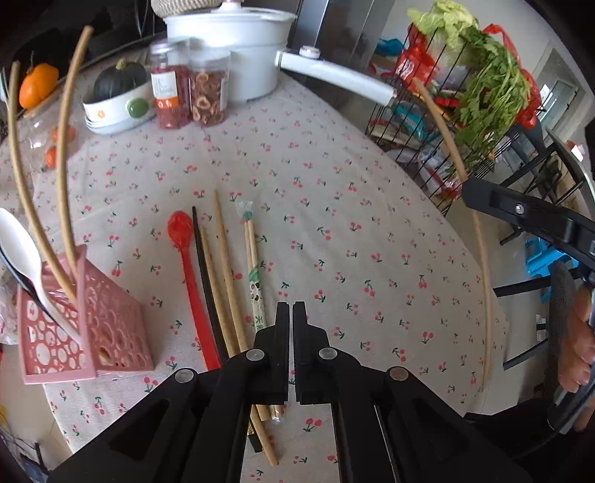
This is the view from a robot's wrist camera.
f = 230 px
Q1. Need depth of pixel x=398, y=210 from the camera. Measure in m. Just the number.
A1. 0.293

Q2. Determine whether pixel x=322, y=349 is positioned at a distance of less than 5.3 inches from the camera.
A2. Yes

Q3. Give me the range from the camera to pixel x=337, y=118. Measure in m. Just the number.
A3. 0.383

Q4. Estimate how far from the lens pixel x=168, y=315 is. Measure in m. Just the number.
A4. 0.179

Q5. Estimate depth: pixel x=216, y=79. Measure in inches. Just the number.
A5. 9.3

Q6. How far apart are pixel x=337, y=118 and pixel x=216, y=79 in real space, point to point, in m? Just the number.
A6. 0.242

